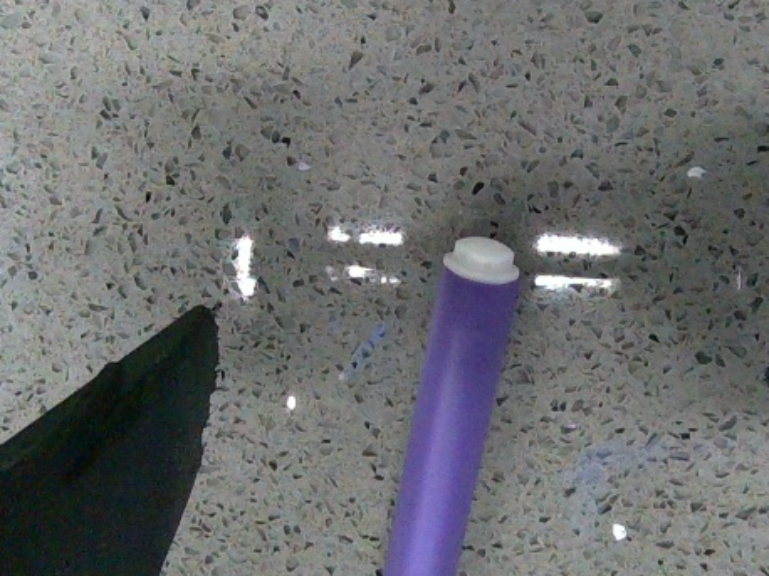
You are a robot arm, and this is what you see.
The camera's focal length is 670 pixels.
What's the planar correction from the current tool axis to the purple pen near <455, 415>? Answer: Move 0.4 cm left and 3.1 cm down.
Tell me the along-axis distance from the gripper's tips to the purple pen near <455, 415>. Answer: Around 1.1 cm to go.
